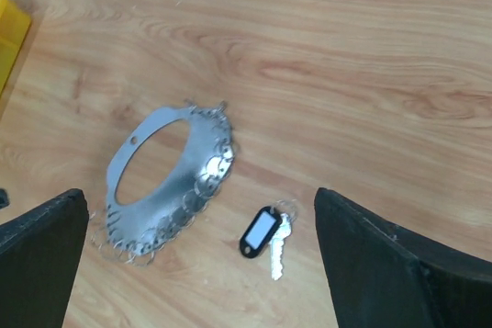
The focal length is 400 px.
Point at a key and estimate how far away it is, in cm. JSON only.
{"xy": [285, 229], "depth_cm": 32.2}
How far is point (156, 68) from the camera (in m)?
0.429
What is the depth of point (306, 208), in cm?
31.9
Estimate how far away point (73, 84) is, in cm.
49.1
